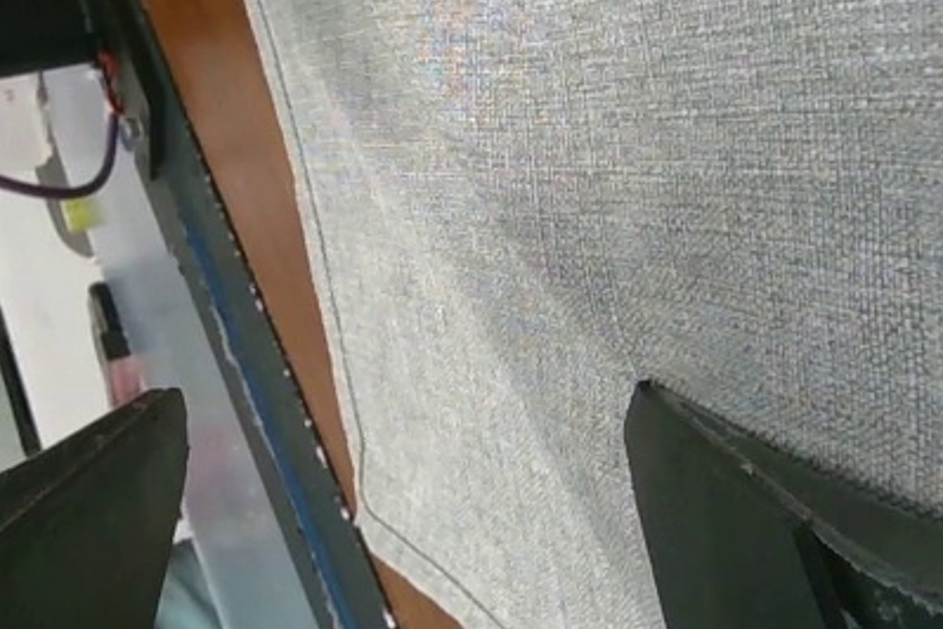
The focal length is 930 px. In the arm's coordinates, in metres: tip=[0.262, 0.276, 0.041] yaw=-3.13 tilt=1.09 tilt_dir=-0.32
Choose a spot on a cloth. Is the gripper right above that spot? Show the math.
Cloth: at (705, 48)
Where the gripper would land: (573, 346)
Offset right in the picture ≈ 0.020 m
Offset up in the picture ≈ 0.060 m
Picture right, in the arm's axes = (cos(yaw), sin(yaw)) = (cos(-3.13), sin(-3.13)) = (-1.000, -0.012)
Picture up, in the arm's axes = (-sin(yaw), cos(yaw)) = (0.012, -1.000)
Move = offset right × picture right + offset up × picture up = 0.020 × (-1.000, -0.012) + 0.060 × (0.012, -1.000) = (-0.019, -0.060) m
Target = tip + move = (0.262, 0.276) + (-0.019, -0.060) = (0.243, 0.216) m
Length of the move = √((-0.019)² + (-0.060)²) = 0.063 m
Lined up (within 0.02 m)? 0.063 ≥ 0.02, so no
